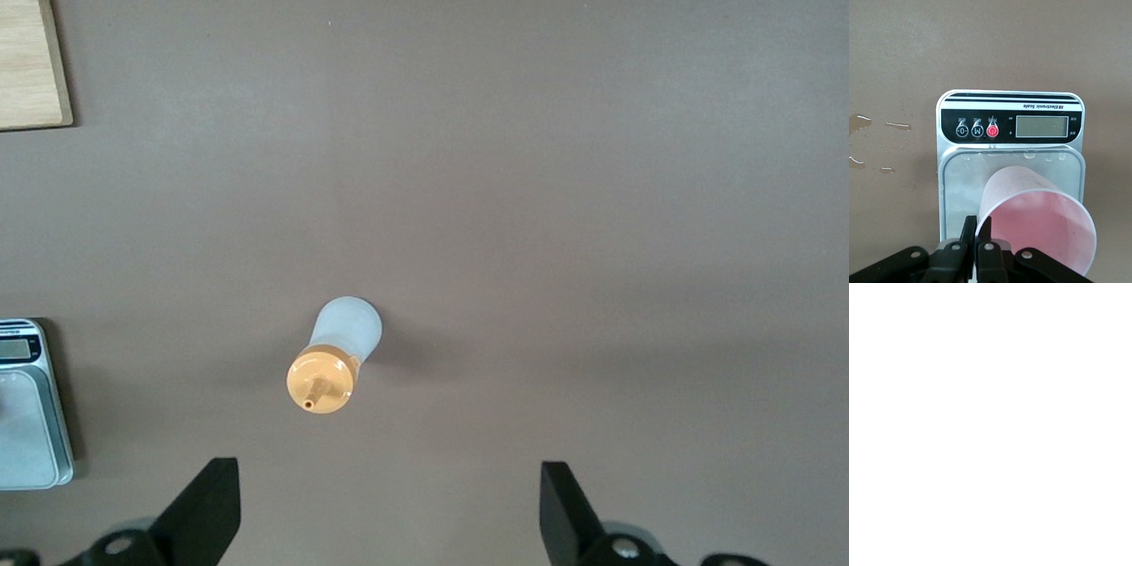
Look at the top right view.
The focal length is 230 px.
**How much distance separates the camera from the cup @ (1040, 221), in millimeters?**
Roughly 219 millimeters.

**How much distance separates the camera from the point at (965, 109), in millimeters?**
Roughly 218 millimeters.

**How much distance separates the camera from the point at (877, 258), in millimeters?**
Roughly 251 millimeters.

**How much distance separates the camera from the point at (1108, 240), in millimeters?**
Roughly 285 millimeters.

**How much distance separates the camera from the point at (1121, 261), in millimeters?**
Roughly 292 millimeters.

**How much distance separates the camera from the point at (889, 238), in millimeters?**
Roughly 249 millimeters.

